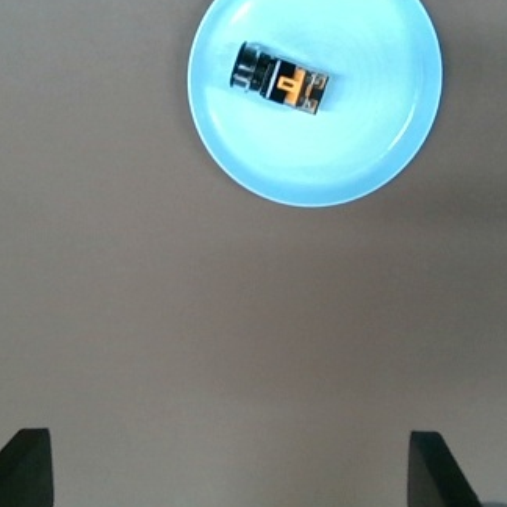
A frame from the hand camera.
| the light blue plate at (330,10) left/right of gripper | right |
| the light blue plate at (330,10) depth estimate (meters) | 0.438 |
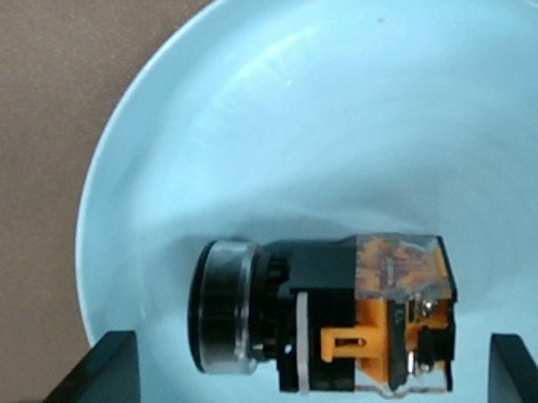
| the light blue plate at (471,88) left/right of gripper | right |
| the light blue plate at (471,88) depth estimate (meters) | 0.158 |
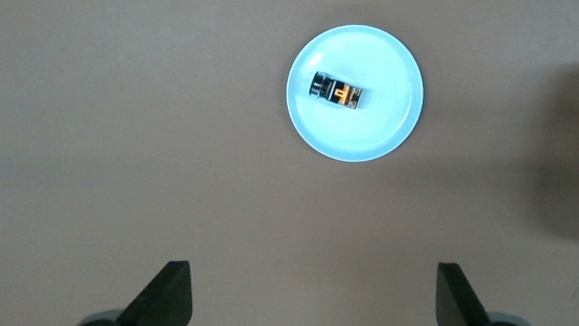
| the light blue plate at (363,57) left/right of gripper | right |
| the light blue plate at (363,57) depth estimate (meters) | 0.575 |
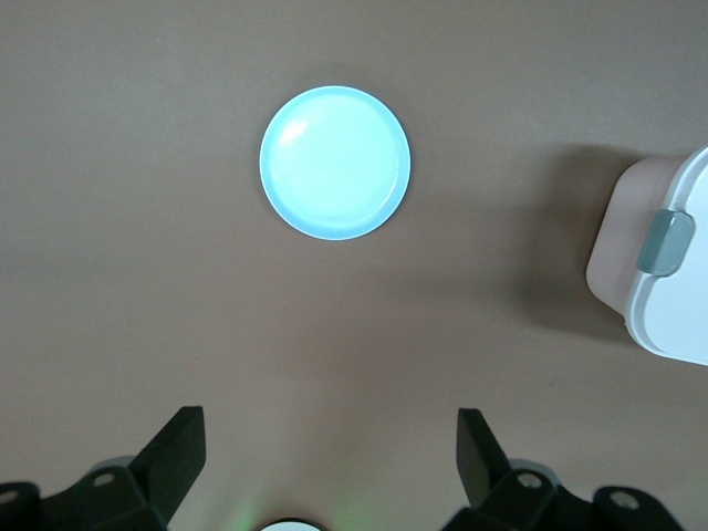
| the light blue plate at (335,154) depth estimate (meters) | 0.538 |
